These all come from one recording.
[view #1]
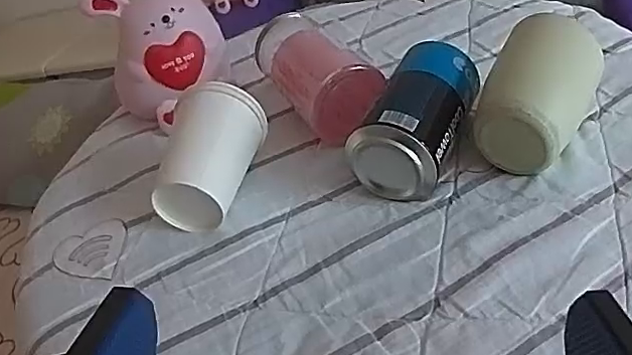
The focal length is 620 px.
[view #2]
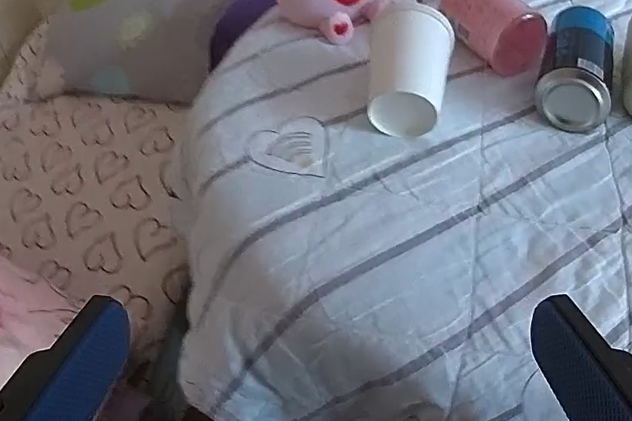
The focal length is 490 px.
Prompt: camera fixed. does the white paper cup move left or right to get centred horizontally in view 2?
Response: Left.

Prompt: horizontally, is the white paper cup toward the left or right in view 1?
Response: Left.

